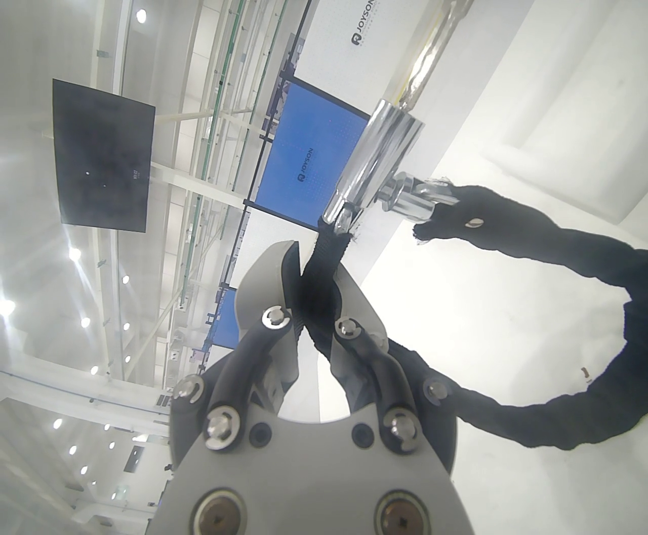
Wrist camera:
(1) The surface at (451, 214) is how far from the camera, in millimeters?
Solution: 105
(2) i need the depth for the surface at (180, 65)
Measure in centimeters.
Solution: 362.3
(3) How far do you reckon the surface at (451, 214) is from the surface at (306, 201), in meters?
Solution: 3.150
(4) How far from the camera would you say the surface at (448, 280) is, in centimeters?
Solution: 34.7
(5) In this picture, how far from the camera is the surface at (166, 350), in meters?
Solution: 5.551
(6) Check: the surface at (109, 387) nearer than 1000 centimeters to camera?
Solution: yep
